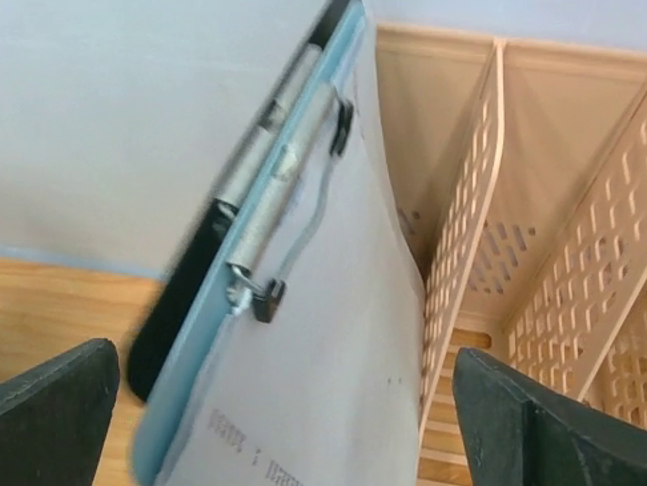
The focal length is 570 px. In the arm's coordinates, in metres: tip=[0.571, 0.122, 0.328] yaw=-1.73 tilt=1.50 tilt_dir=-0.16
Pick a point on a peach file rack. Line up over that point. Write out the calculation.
Peach file rack: pixel (634, 189)
Where the gripper would land: (288, 448)
Offset right in the image ~ 0.172 m
Offset up in the image ~ 0.137 m
Image right, in the arm's axes = (cos(yaw), sin(yaw)) = (cos(-1.73), sin(-1.73)) = (-0.159, -0.987)
Image up, in the arm's axes = (-sin(yaw), cos(yaw)) = (0.987, -0.159)
Move = offset right * image right + offset up * image up = 0.172 * (-0.159, -0.987) + 0.137 * (0.987, -0.159) = (0.108, -0.192) m
New position = tip + move = (0.571, 0.122) + (0.108, -0.192) = (0.679, -0.070) m
Distance to move = sqrt(0.108**2 + (-0.192)**2) = 0.220 m
Lined up to begin with (within 0.02 m)? 0.220 >= 0.02, so no
